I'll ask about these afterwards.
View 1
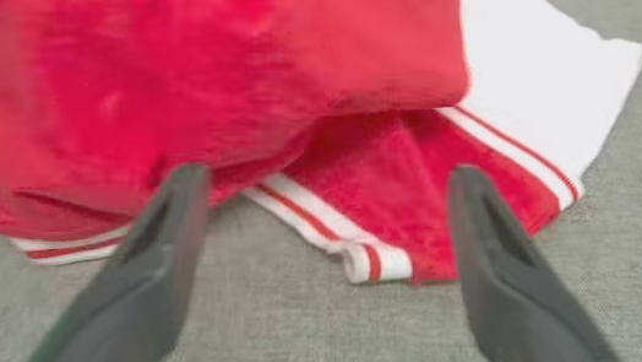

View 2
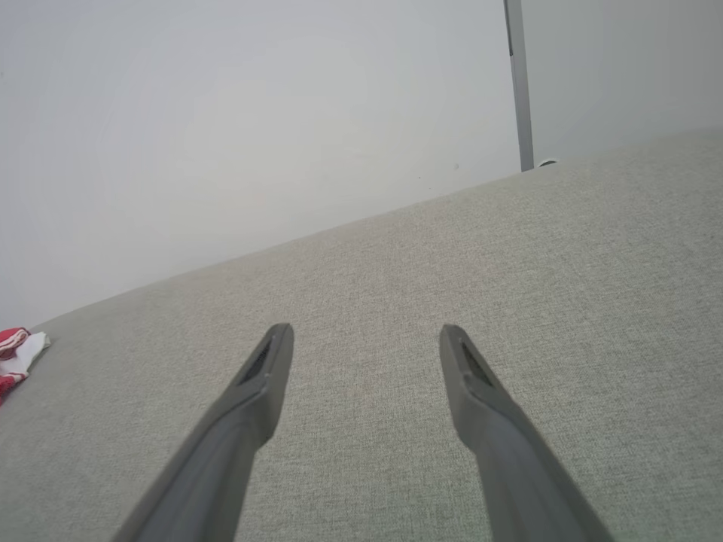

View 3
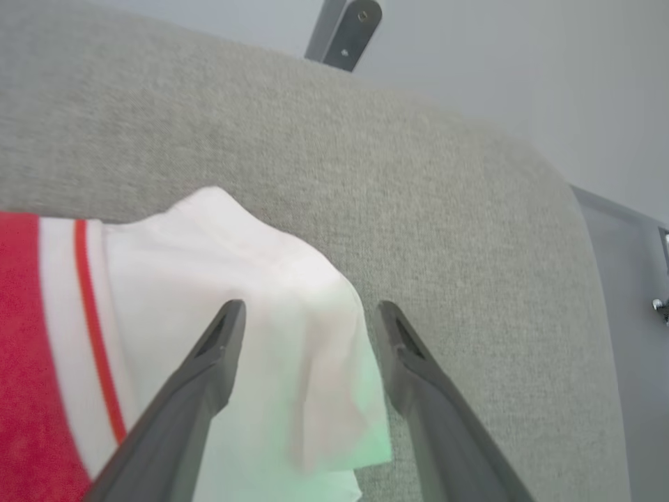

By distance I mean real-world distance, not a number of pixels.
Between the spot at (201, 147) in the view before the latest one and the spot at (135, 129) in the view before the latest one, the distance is 4.3 inches.
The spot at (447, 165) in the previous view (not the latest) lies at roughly 24.9 inches from the camera.
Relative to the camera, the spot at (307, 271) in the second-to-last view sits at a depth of 14.7 inches.
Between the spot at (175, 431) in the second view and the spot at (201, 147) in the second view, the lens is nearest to the spot at (175, 431) in the second view.
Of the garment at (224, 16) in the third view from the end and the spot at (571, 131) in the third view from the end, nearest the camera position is the garment at (224, 16) in the third view from the end.
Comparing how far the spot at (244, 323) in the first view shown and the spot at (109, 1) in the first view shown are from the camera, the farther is the spot at (244, 323) in the first view shown.
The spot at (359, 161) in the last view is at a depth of 8.0 inches.
